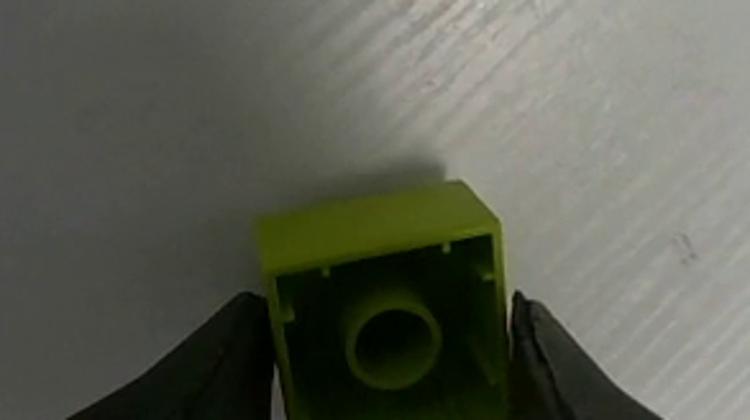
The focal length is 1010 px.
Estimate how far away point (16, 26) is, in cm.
13.3
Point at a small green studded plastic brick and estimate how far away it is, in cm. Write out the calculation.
Position in the image: (385, 282)
Endpoints: (276, 343), (506, 304)
Apparent size = √((506 − 276)² + (343 − 304)²) = 233 px
Real size ≈ 3.2 cm
Depth = focal length × real size ÷ apparent size = 1010 × 3.2 ÷ 233 = 13.9 cm
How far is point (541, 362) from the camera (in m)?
0.116
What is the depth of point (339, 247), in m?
0.131
